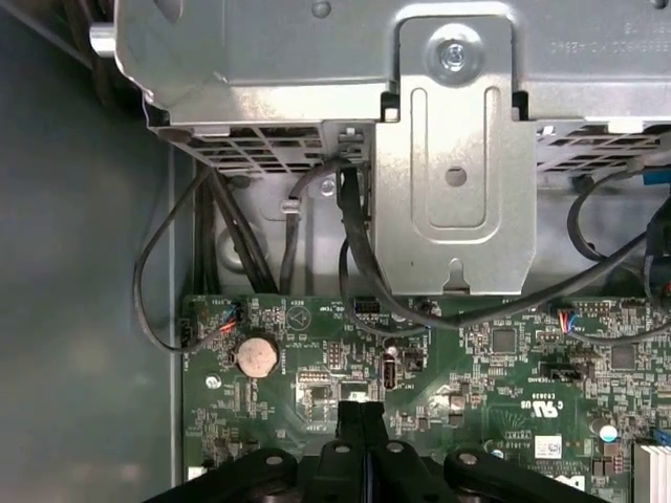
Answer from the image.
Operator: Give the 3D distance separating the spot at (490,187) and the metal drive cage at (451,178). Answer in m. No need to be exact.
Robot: 0.01 metres
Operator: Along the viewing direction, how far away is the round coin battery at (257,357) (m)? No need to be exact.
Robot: 0.20 metres
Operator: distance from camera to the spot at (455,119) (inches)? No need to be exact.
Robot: 5 inches
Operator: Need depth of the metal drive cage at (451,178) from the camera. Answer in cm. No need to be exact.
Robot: 13 centimetres
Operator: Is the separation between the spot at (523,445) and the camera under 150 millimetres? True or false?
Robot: false
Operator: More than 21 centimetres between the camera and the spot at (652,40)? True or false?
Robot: false
